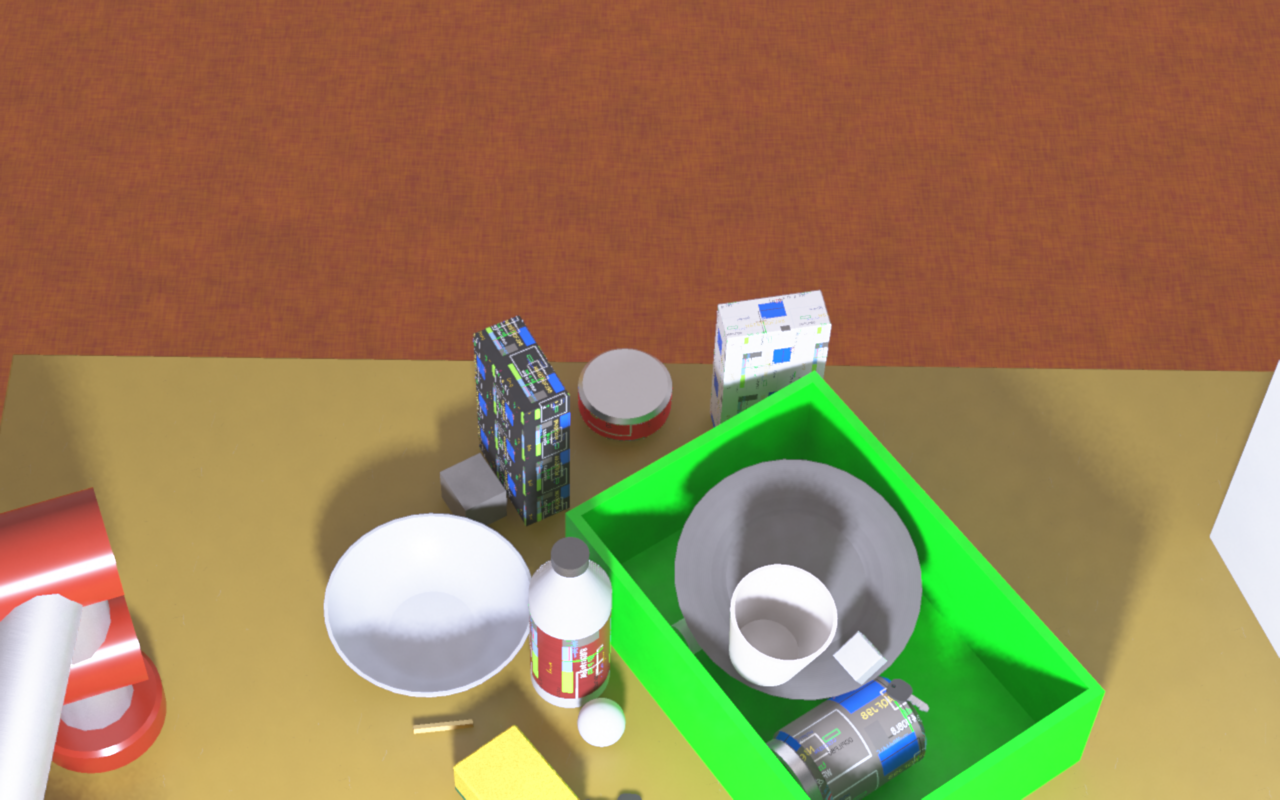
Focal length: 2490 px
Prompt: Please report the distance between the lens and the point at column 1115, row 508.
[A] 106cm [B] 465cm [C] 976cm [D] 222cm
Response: D

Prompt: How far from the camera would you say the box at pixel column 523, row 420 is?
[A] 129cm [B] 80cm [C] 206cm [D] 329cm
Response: C

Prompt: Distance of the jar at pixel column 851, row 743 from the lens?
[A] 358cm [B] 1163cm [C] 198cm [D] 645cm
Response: C

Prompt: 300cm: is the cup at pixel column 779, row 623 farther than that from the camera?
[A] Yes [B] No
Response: B

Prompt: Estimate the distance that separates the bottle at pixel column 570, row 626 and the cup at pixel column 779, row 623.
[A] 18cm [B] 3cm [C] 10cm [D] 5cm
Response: A

